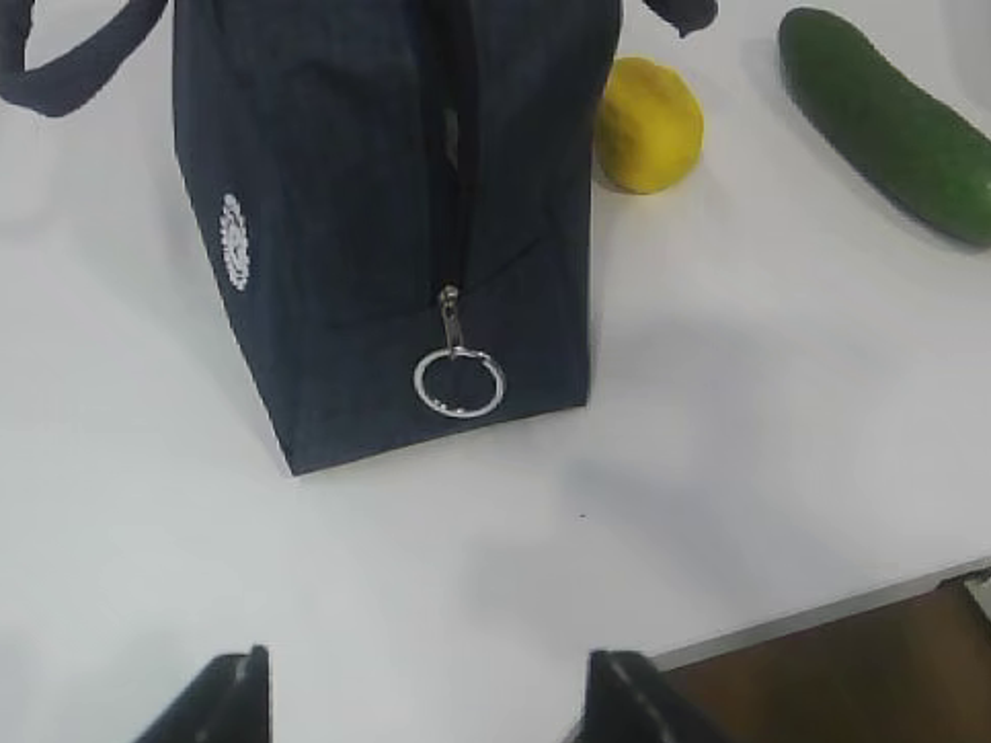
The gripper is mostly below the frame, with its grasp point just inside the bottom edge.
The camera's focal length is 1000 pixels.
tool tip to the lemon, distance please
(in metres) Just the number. 0.355
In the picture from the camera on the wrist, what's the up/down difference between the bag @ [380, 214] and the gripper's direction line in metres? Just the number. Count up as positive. 0.040
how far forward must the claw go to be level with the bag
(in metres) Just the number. 0.187
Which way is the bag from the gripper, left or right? left
